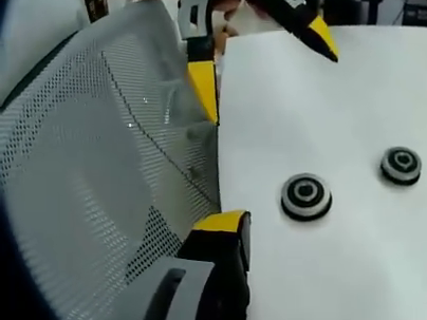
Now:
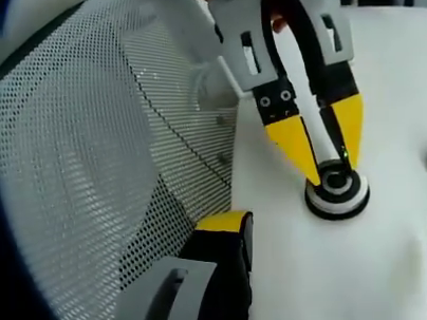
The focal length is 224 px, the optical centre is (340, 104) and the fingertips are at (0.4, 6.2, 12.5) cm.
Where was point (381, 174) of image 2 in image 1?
[340, 184]
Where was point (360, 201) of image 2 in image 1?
[325, 205]
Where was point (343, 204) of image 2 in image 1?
[311, 208]
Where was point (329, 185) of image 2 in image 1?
[299, 193]
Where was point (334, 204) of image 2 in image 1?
[304, 208]
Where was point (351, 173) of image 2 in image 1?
[316, 182]
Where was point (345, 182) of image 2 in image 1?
[311, 190]
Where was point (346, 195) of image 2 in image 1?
[313, 201]
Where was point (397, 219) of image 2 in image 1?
[356, 221]
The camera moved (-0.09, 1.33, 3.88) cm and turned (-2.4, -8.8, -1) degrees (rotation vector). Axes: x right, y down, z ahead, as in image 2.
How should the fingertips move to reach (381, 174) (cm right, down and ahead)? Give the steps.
Same point in image 1: (340, 184)
Lens distortion: small
Without the rotation = (340, 184) rotated by (2.4, 8.8, 1) degrees = (373, 175)
Parallax in x = 373 - 381 = -8 px, too small to triangulate
Depth ≈ 16.9 cm
Right of the camera ≈ 3.2 cm
Down from the camera ≈ 5.5 cm
From the fingertips = (right, down, depth) - fingertips = (3.2, 5.5, 16.9) - (0.4, 6.2, 12.5) = (2.8, -0.7, 4.4) cm
Would closing now pinch that exact spot? no
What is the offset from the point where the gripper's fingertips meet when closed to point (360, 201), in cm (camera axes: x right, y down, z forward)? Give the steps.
Same point in image 1: (325, 205)
Lens distortion: small
Without the rotation = (325, 205) rotated by (2.4, 8.8, 1) degrees = (358, 194)
Parallax in y = 194 - 201 = -7 px, too small to triangulate
Depth ≈ 13.6 cm
Right of the camera ≈ 1.3 cm
Down from the camera ≈ 6.3 cm
From the fingertips = (right, down, depth) - fingertips = (1.3, 6.3, 13.6) - (0.4, 6.2, 12.5) = (0.9, 0.1, 1.1) cm
Would closing now pinch that exact spot? maybe
